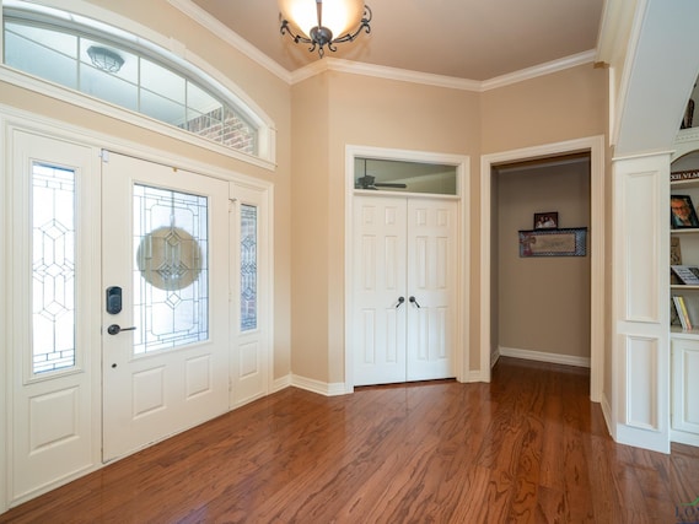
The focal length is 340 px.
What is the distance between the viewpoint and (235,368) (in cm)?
326

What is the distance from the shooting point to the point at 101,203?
235 centimetres

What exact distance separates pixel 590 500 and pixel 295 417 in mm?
2203

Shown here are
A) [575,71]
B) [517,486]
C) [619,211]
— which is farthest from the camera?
[575,71]

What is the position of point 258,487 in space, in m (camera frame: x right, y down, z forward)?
(-0.56, 1.40, 2.11)

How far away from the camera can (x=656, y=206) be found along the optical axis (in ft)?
7.61

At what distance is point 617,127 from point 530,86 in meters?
1.51

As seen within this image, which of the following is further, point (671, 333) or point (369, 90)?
point (369, 90)

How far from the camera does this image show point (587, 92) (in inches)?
126

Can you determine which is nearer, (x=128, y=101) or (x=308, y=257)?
(x=128, y=101)

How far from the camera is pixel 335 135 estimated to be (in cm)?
354

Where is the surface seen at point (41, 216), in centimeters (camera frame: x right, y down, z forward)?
(-184, -27, 212)

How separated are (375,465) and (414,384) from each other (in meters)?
1.56

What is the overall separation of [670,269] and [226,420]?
3.83m

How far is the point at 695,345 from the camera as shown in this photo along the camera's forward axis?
7.68ft

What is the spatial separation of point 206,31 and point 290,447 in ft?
11.6

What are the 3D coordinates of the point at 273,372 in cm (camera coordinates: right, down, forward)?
(-80, 118, 365)

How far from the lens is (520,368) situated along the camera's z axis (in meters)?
4.33

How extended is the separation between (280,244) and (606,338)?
3.38 metres

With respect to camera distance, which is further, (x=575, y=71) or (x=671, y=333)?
(x=575, y=71)

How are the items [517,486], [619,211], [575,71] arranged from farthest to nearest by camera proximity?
[575,71] → [619,211] → [517,486]

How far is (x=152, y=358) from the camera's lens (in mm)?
2643

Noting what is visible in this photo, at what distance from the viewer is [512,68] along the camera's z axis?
348cm
